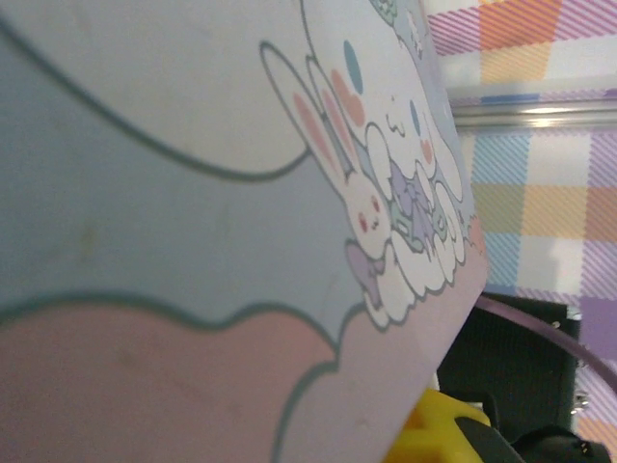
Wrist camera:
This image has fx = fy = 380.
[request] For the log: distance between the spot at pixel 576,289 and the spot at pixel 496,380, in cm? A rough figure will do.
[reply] Looks like 29 cm.
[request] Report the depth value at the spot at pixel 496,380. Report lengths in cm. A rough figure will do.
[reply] Roughly 44 cm from the viewpoint.
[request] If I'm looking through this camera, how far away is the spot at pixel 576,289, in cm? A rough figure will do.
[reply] It's roughly 60 cm from the lens.
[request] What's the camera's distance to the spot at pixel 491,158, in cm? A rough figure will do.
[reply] The camera is 71 cm from the spot at pixel 491,158.
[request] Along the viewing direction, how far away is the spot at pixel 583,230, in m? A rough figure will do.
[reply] 0.62 m from the camera.
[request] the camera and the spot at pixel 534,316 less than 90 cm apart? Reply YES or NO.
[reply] YES
